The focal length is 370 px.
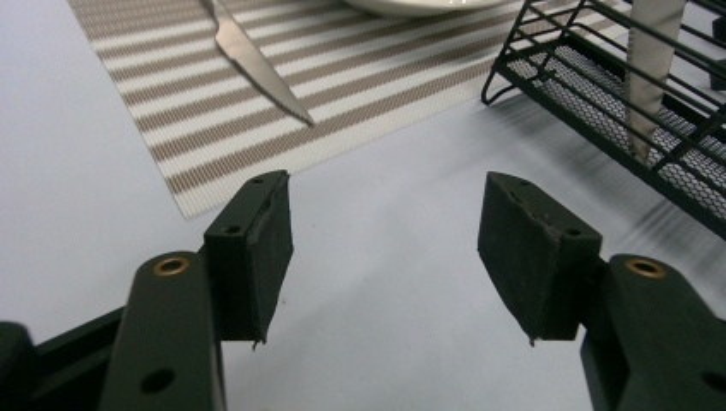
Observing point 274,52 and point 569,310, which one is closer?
point 569,310

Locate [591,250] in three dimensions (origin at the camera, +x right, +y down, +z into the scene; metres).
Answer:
(0.045, 0.009, 0.073)

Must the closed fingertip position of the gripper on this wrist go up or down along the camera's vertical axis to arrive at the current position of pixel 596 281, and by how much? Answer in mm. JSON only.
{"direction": "down", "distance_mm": 20}

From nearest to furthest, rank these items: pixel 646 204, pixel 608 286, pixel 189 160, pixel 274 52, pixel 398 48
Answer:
pixel 608 286 → pixel 189 160 → pixel 646 204 → pixel 274 52 → pixel 398 48

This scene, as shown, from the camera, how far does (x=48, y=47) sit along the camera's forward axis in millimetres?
213

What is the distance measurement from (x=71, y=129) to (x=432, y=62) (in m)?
0.214

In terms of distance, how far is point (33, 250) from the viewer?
14.2cm

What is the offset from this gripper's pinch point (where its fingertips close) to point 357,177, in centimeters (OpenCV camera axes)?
(-0.8, -0.9, 7.7)

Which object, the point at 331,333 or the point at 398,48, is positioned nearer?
the point at 331,333

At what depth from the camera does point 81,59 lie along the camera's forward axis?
0.211 meters

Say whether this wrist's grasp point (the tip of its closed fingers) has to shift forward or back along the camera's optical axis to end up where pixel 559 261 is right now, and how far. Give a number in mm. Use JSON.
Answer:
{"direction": "back", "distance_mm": 34}

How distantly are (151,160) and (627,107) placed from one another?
241mm

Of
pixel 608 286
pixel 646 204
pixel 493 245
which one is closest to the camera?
pixel 608 286

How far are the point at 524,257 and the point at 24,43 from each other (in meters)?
0.285

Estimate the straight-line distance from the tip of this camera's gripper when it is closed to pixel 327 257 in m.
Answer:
0.059

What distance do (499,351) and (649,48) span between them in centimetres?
16.3

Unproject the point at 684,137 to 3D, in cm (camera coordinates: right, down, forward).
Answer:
(14.0, -3.0, 16.0)

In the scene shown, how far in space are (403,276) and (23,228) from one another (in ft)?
0.505

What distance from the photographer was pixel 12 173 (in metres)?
0.161

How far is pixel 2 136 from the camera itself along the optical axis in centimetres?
17.2

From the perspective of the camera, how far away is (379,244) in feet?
0.538

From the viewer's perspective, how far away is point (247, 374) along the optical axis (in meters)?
0.127

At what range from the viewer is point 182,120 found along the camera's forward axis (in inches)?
7.57

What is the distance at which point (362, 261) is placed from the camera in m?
0.158

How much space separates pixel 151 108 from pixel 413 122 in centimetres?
14.2

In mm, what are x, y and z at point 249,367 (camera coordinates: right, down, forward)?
(-39, 56, 128)
